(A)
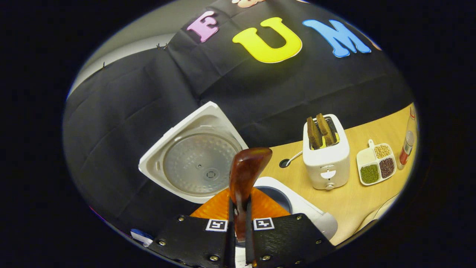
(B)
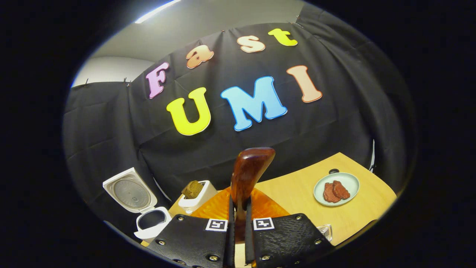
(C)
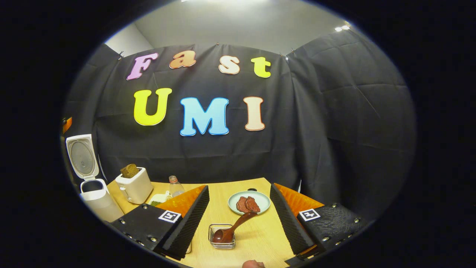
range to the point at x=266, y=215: 16 in.
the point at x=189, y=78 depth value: 31 in.
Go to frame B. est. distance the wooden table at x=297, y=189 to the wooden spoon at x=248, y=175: 21 in.
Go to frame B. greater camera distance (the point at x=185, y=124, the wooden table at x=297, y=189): The point at x=185, y=124.
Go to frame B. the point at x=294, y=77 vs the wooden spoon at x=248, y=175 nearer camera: The wooden spoon at x=248, y=175.
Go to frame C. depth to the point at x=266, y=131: 39 in.
